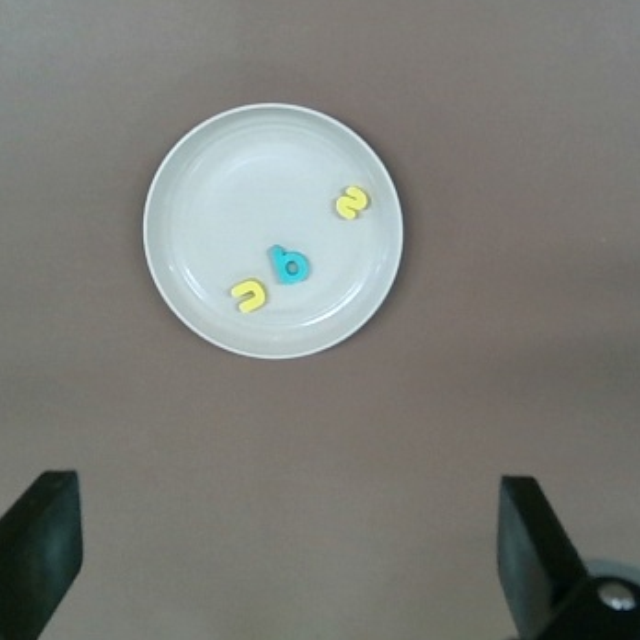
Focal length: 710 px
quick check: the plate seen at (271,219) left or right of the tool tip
Left.
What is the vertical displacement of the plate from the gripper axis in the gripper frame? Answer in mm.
Up: 24 mm.
